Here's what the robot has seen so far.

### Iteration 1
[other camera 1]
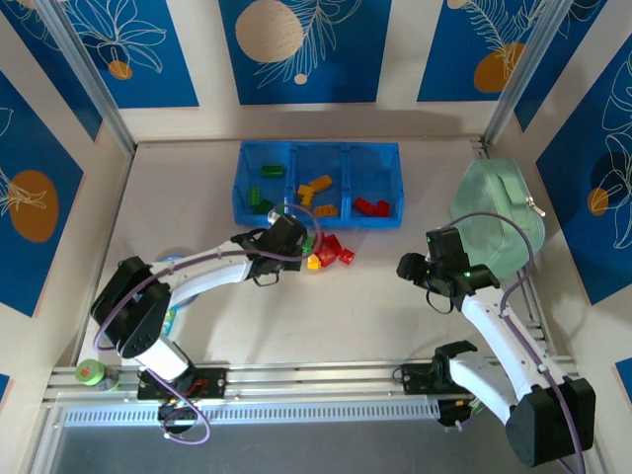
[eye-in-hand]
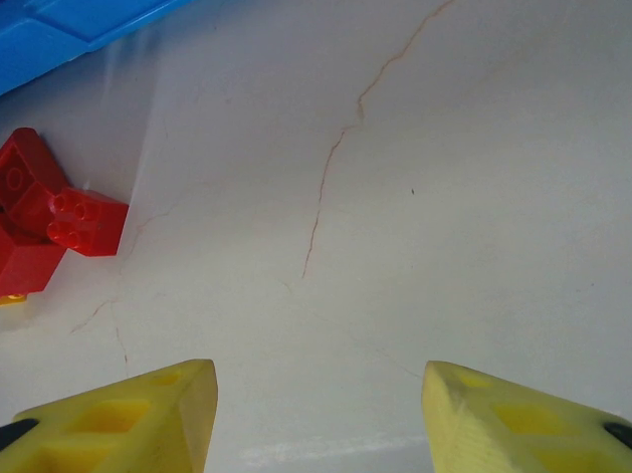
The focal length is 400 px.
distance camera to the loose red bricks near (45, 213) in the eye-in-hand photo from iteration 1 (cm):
22.6
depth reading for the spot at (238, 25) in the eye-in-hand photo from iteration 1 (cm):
20.3

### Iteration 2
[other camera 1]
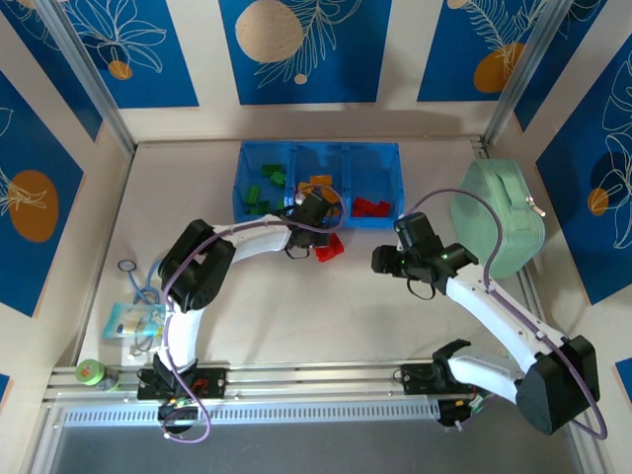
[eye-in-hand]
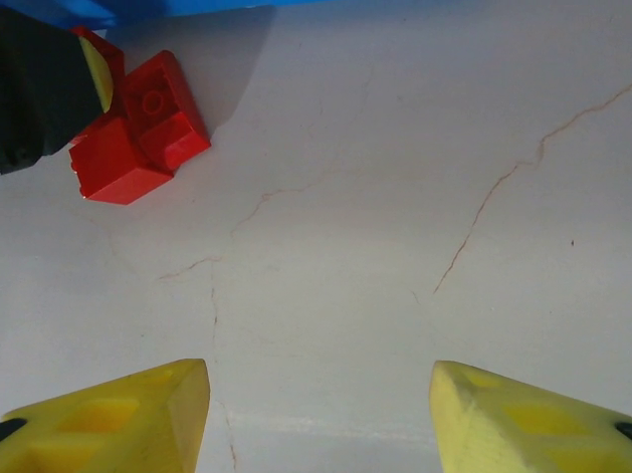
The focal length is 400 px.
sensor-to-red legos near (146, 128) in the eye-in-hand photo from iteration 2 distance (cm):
21.8
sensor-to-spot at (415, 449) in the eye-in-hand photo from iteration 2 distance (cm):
19.3
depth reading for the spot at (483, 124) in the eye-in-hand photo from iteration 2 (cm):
19.0
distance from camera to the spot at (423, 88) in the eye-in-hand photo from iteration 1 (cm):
17.3
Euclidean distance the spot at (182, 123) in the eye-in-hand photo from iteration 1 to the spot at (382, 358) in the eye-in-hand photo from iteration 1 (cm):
16.0
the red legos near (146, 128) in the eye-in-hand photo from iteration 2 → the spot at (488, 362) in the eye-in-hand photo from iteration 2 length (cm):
21.4
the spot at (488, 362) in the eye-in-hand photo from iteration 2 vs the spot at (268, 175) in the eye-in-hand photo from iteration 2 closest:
spot at (488, 362) in the eye-in-hand photo from iteration 2
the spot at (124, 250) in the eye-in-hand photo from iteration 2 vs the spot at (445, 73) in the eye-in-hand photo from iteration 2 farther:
spot at (124, 250) in the eye-in-hand photo from iteration 2
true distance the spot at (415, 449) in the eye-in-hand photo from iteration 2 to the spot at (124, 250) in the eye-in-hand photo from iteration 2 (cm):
20.1
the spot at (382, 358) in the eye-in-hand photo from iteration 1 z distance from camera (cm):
17.8
